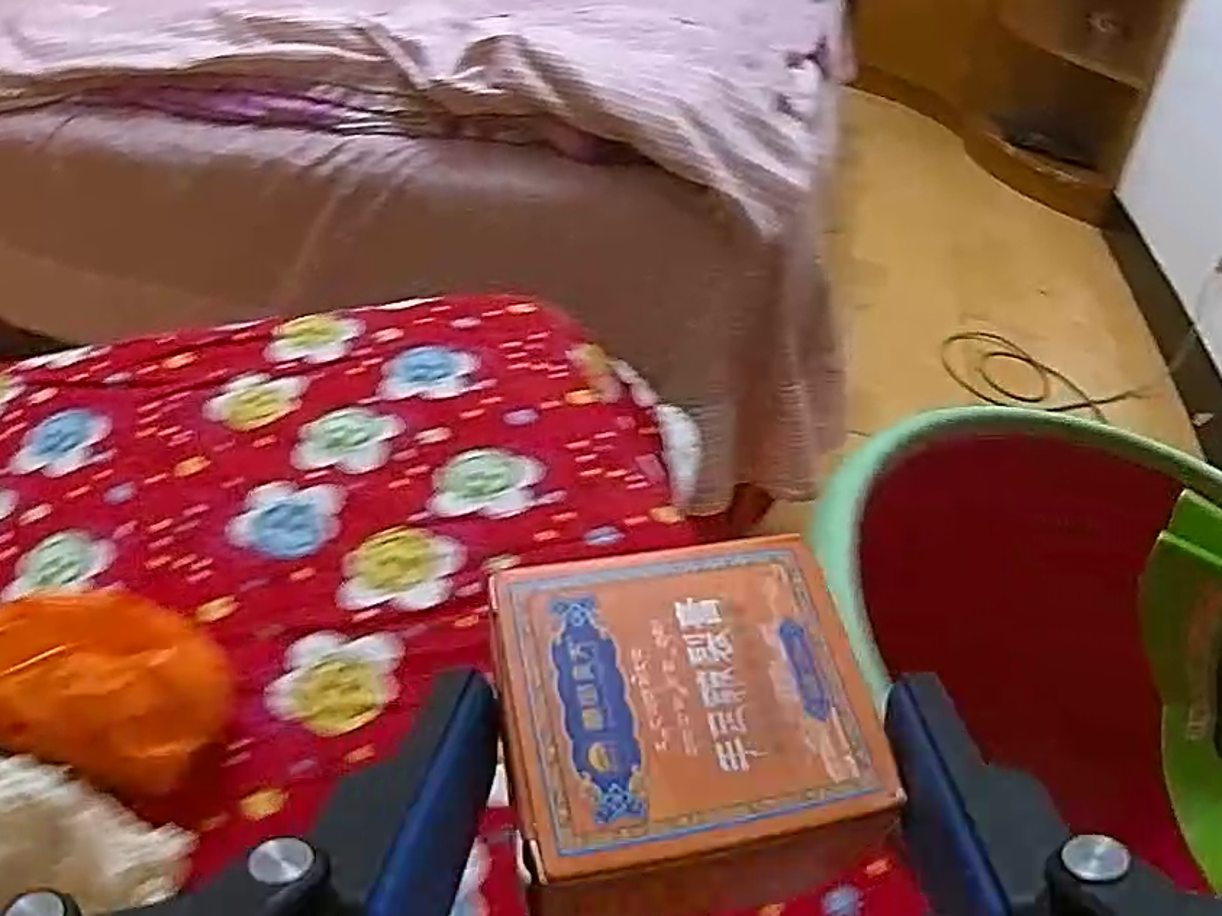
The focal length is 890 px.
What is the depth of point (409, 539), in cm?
29.2
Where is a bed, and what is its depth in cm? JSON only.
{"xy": [306, 80], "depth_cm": 84.5}
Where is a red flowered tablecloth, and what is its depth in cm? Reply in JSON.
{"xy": [247, 500], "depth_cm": 29.2}
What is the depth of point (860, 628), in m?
0.266
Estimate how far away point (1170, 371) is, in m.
1.733
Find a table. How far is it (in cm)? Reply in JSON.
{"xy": [590, 468], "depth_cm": 33.5}
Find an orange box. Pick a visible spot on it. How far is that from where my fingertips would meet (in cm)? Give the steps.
Where the fingertips would meet: at (699, 692), depth ≈ 13.1 cm
Orange box: at (690, 712), depth ≈ 10.8 cm
Forward = object depth − fingertip depth = 10.8 − 13.1 = -2.3 cm
Right of the fingertips ≈ -0.1 cm
Down from the fingertips ≈ -0.3 cm
Total distance = √(forward² + right² + down²) = √((-2.3)² + (-0.1)² + (-0.3)²) = 2.3 cm
